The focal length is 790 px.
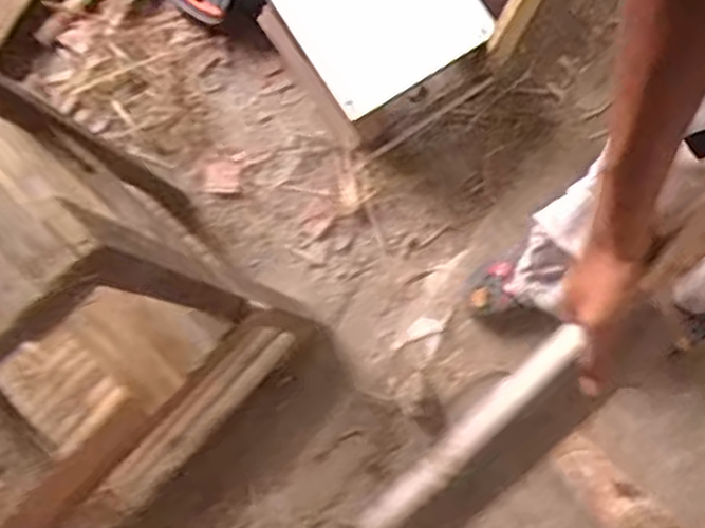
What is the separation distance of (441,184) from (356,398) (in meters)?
0.392

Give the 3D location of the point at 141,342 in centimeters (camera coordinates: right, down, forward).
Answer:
(-24.2, 9.3, 103.7)

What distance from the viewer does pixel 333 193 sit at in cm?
143.5

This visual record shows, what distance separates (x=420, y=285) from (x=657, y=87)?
91.6 cm

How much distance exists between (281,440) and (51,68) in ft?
2.546

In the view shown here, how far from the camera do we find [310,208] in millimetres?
1436

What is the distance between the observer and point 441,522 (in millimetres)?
637

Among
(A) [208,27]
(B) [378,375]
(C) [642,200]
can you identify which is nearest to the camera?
(C) [642,200]

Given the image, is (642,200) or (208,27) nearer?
(642,200)

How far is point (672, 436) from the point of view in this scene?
1228 mm

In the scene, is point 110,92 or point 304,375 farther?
point 110,92

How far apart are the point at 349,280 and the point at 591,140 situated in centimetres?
48.7

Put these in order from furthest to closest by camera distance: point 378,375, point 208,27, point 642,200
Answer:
point 208,27 → point 378,375 → point 642,200

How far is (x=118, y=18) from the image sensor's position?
1.538 meters

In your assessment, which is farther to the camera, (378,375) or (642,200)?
(378,375)

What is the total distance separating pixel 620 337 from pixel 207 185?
1028mm

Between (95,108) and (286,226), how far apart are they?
40.4cm

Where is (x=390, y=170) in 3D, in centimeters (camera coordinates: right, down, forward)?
(7.3, -16.4, 139.0)

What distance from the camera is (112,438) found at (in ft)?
3.270

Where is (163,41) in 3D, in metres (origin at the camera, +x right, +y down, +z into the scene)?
(-0.328, -0.407, 1.527)

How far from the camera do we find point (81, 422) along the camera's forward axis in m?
1.385

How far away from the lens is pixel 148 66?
152.7 centimetres

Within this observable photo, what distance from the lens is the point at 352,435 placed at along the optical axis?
1.353 meters
